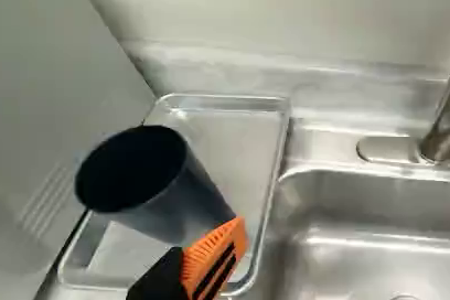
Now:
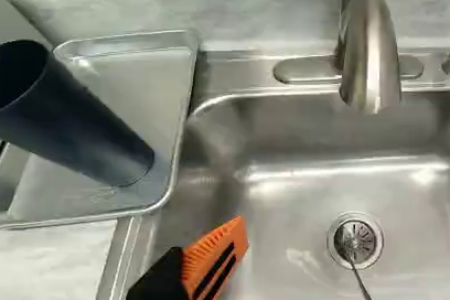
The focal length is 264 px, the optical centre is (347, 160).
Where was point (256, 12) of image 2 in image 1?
[349, 90]
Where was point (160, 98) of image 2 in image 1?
[248, 162]
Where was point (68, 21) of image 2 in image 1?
[176, 77]
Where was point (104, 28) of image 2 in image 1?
[207, 87]
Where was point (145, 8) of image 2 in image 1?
[249, 76]
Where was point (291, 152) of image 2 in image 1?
[353, 220]
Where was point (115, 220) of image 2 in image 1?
hidden
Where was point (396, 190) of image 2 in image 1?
out of view
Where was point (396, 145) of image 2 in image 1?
out of view
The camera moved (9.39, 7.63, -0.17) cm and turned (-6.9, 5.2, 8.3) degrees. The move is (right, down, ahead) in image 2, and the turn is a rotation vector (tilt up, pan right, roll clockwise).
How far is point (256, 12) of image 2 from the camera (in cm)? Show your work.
Match in image 1: (349, 90)
Lens distortion: small
Without the rotation = (349, 90) rotated by (6.9, -5.2, -8.3) degrees = (312, 57)
Parallax in x = 312 - 256 = 56 px
Pixels from centre = 312 - 347 = -35 px
Depth = (focal length × move right - pixels from centre × move ahead) / parallax = (264 × 9.39 - (-35) × (-0.17)) / 56 = (2478.96 - 5.95) / 56 = 2473.01 / 56 = 44.2 cm
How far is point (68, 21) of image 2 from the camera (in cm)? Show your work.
Match in image 1: (176, 77)
Lens distortion: too large to triangulate
Depth ≈ 41.1 cm
